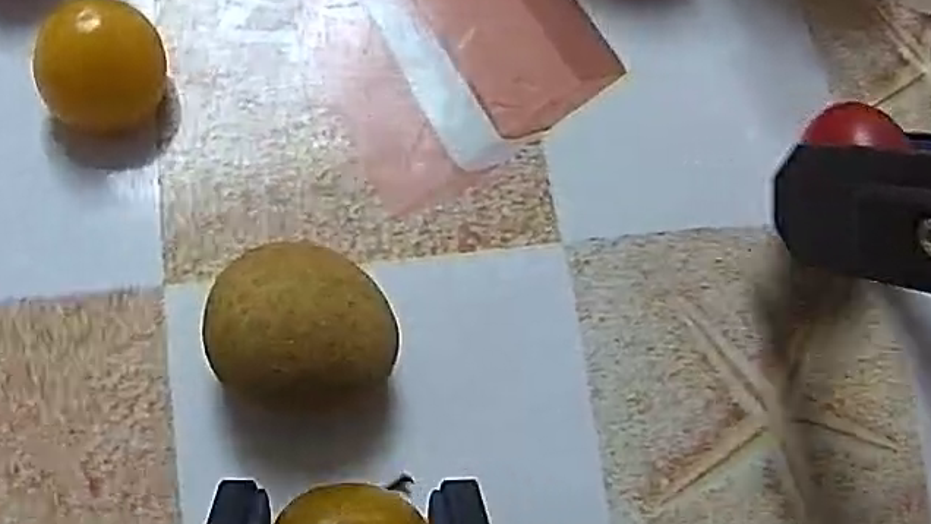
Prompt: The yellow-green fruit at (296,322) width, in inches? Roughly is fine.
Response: 1 in.

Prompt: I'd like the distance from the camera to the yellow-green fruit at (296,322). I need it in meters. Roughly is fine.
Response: 0.11 m.

